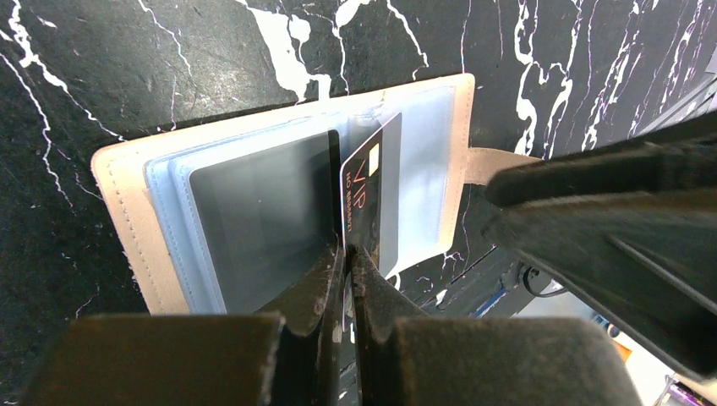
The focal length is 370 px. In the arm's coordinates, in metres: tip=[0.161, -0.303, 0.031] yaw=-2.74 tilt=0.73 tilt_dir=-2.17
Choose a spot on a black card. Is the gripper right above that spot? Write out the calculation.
Black card: pixel (372, 190)
Spot straight below the gripper: (334, 240)
Error right in the image ≈ 0.015 m
Error up in the image ≈ 0.022 m
Image right, in the arm's axes = (cos(yaw), sin(yaw)) = (cos(-2.74), sin(-2.74)) = (-0.920, -0.391)
Image up, in the arm's axes = (-sin(yaw), cos(yaw)) = (0.391, -0.920)
Move = error right × image right + error up × image up = 0.015 × (-0.920, -0.391) + 0.022 × (0.391, -0.920) = (-0.005, -0.026) m
New position = tip + move = (0.161, -0.303) + (-0.005, -0.026) = (0.156, -0.329) m
Length of the move = √((-0.005)² + (-0.026)²) = 0.026 m
Lined up (within 0.02 m)? 0.026 ≥ 0.02, so no
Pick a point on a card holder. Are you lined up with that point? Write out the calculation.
Card holder: pixel (127, 211)
Spot straight below the gripper: (334, 240)
Error right in the image ≈ -0.069 m
Error up in the image ≈ 0.037 m
Image right, in the arm's axes = (cos(yaw), sin(yaw)) = (cos(-2.74), sin(-2.74)) = (-0.920, -0.391)
Image up, in the arm's axes = (-sin(yaw), cos(yaw)) = (0.391, -0.920)
Move = error right × image right + error up × image up = -0.069 × (-0.920, -0.391) + 0.037 × (0.391, -0.920) = (0.078, -0.007) m
New position = tip + move = (0.161, -0.303) + (0.078, -0.007) = (0.239, -0.310) m
Length of the move = √(0.078² + (-0.007)²) = 0.078 m
Lined up (within 0.02 m)? 0.078 ≥ 0.02, so no
